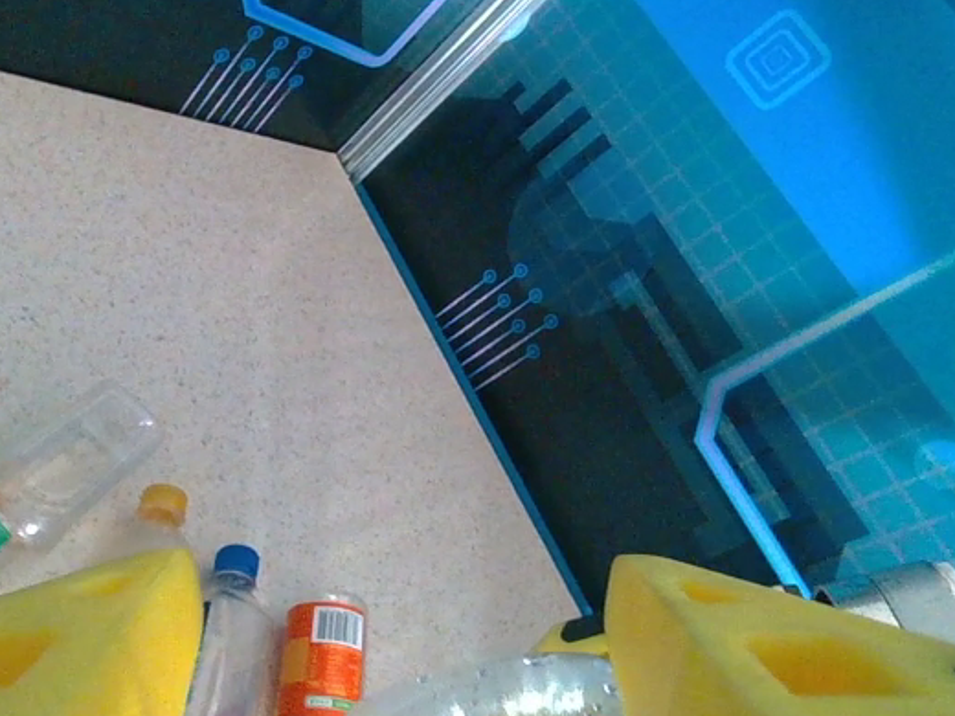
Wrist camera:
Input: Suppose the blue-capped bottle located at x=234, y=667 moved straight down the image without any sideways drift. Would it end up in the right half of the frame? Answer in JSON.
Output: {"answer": "no"}
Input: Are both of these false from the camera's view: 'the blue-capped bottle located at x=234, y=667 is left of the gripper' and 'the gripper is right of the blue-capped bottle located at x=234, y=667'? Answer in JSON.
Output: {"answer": "no"}
